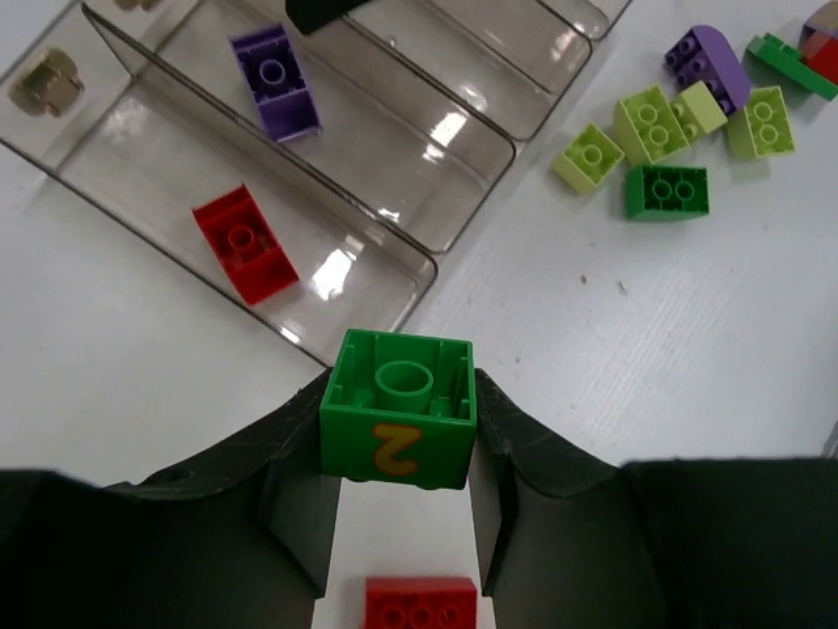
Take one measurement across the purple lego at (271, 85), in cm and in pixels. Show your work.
Real size ~ 2.9 cm
Edge pixels: (253, 93), (302, 73)
Apparent size = sqrt((302 - 253)**2 + (93 - 73)**2) = 53 px
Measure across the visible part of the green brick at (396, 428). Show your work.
Real size ~ 3.8 cm
Edge pixels: (391, 481), (406, 335)
Apparent size = sqrt((406 - 391)**2 + (481 - 335)**2) = 147 px
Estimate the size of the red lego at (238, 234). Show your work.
Real size ~ 6.0 cm
Edge pixels: (218, 200), (273, 293)
Apparent size = sqrt((273 - 218)**2 + (293 - 200)**2) = 108 px
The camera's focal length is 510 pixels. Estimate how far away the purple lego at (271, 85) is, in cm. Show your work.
Depth = focal length * real size / apparent size = 510 * 2.9 / 53 = 27.9 cm
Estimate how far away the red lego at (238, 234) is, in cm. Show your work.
Depth = focal length * real size / apparent size = 510 * 6.0 / 108 = 28.3 cm
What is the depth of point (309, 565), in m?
0.101
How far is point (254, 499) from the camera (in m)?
0.071
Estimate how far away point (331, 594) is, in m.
0.301
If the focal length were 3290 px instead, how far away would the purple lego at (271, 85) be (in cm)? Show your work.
Depth = focal length * real size / apparent size = 3290 * 2.9 / 53 = 180.0 cm
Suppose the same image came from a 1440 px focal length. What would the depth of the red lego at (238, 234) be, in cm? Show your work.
Depth = focal length * real size / apparent size = 1440 * 6.0 / 108 = 80.0 cm
